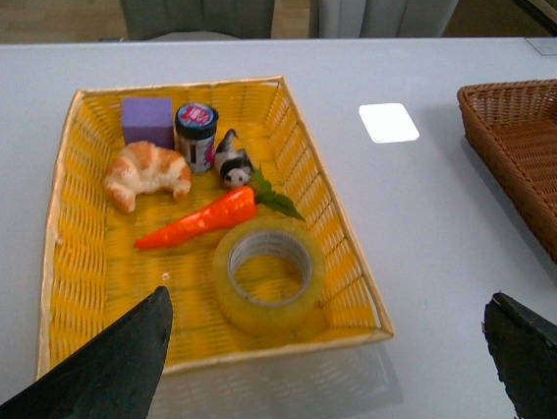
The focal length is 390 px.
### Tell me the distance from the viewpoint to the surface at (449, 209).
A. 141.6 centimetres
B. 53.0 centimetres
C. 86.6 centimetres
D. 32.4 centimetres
B

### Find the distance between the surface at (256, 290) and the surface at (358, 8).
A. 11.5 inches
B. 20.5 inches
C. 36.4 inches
C

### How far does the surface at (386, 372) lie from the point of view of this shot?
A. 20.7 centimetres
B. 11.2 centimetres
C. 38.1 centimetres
C

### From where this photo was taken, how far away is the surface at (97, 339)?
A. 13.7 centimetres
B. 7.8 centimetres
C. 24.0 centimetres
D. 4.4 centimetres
B

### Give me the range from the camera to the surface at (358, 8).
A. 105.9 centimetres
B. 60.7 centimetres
A

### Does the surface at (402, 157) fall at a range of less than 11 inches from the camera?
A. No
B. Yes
A

